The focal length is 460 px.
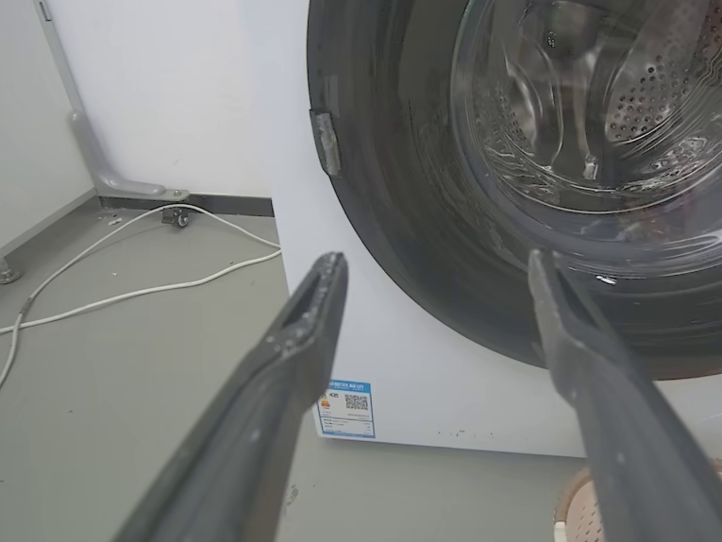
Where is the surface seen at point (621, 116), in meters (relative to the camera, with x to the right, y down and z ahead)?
(0.224, -0.134, 0.360)

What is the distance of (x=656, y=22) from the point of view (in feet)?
1.016

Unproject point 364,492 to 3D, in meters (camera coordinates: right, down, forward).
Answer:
(0.007, 0.266, 0.588)

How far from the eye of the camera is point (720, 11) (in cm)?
28.8

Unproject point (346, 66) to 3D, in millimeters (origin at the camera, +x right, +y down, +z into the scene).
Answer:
(-9, -134, 302)

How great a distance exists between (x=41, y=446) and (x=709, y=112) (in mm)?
877

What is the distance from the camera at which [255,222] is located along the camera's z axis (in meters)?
1.108

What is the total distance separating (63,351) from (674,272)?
2.944 feet

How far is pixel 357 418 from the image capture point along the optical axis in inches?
22.72

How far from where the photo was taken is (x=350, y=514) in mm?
571

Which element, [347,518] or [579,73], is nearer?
[579,73]

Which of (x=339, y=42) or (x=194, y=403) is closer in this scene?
(x=339, y=42)

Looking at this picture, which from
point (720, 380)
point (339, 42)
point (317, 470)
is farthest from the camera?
point (317, 470)

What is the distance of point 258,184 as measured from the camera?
1047 millimetres

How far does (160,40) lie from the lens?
883mm

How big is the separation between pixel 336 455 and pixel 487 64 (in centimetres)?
51.0

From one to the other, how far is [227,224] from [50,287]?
343 mm

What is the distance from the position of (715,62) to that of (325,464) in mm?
610

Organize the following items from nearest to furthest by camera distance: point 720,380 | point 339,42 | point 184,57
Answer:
point 339,42 → point 720,380 → point 184,57

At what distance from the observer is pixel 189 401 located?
2.397 feet

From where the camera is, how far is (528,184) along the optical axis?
386mm

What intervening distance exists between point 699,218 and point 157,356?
78.3cm

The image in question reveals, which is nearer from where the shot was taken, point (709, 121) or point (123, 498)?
point (709, 121)
